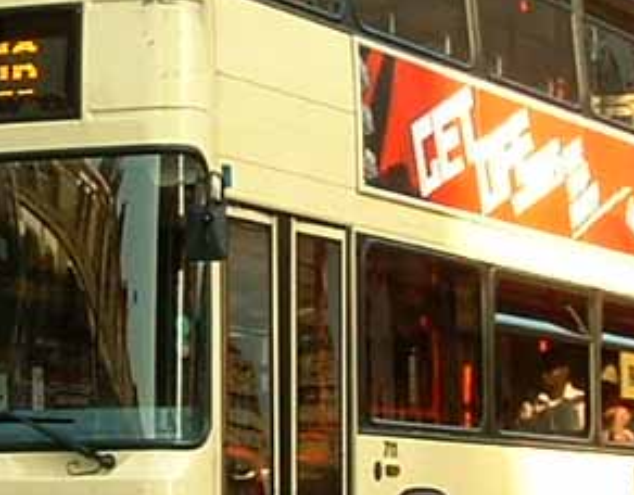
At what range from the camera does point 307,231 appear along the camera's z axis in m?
13.0

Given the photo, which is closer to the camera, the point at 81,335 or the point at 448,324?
the point at 81,335

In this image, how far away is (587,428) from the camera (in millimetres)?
16483

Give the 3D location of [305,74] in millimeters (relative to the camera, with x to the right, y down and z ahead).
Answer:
(-57, -820, 13123)

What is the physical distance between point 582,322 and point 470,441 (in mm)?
1806

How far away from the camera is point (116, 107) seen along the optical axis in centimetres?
1193

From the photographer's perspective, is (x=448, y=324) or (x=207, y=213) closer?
(x=207, y=213)

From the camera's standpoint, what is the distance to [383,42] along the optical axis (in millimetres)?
13997

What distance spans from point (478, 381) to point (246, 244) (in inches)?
113

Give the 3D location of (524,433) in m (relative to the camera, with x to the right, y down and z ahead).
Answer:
(1.16, 1.04, 15.56)

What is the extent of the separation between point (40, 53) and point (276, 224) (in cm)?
144

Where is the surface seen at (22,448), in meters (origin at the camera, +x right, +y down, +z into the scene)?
(-1.24, 0.85, 11.68)

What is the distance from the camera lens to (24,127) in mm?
12019

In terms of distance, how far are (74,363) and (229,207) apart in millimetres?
1070

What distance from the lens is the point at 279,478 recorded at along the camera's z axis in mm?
12576

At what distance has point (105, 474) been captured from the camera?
1157cm

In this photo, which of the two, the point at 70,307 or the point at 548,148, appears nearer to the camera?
the point at 70,307

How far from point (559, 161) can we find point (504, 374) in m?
1.57

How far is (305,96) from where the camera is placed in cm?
1309

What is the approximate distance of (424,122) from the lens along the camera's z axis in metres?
14.4

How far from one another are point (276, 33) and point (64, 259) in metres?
1.77
